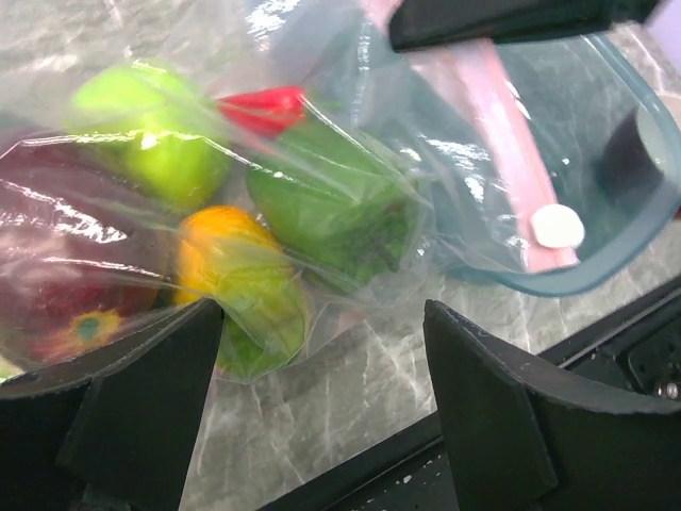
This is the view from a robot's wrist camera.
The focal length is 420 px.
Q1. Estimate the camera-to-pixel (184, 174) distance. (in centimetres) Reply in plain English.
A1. Depth: 18.5 centimetres.

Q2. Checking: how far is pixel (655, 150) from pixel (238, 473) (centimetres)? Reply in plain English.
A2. That's roughly 36.8 centimetres.

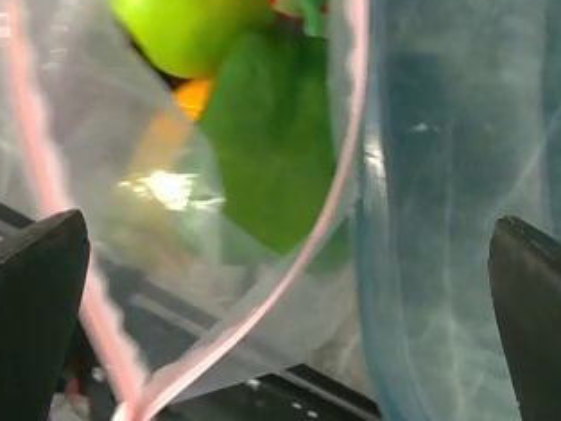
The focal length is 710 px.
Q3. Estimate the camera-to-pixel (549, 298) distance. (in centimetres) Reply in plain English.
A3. Depth: 11.1 centimetres.

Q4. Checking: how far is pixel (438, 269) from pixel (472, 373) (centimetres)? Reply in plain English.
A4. That's roughly 4.8 centimetres.

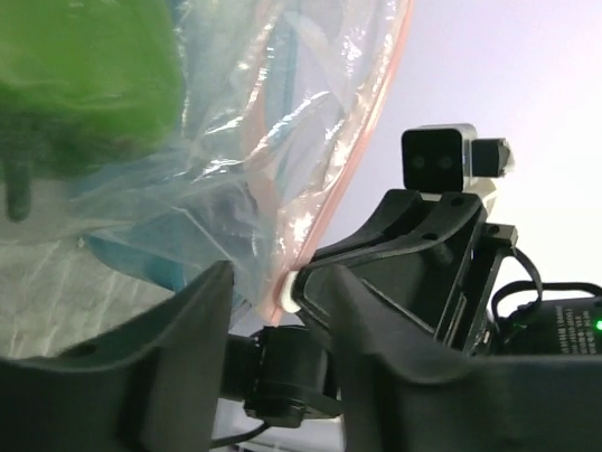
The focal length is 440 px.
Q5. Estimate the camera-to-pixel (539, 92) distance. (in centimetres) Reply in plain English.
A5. Depth: 65.0 centimetres.

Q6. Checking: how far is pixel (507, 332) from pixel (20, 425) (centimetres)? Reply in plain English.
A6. That's roughly 27.0 centimetres.

